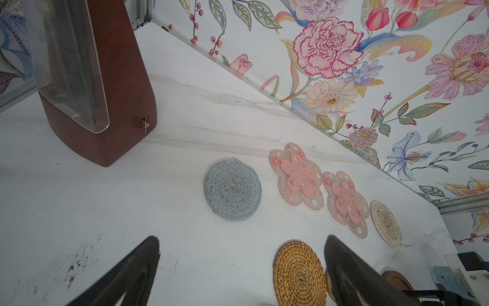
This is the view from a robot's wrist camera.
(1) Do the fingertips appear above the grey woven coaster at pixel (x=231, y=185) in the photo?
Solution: No.
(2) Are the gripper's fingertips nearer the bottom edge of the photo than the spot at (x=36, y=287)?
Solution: No.
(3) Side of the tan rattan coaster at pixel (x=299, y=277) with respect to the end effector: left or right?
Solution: Right.
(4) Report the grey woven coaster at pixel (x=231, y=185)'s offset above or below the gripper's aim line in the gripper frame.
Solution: Down by 102mm.
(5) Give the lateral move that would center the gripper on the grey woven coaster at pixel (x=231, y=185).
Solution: Left by 15mm.
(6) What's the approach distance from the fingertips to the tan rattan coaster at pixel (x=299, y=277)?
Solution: 101mm.
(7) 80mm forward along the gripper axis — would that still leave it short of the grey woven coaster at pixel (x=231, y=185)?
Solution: Yes.
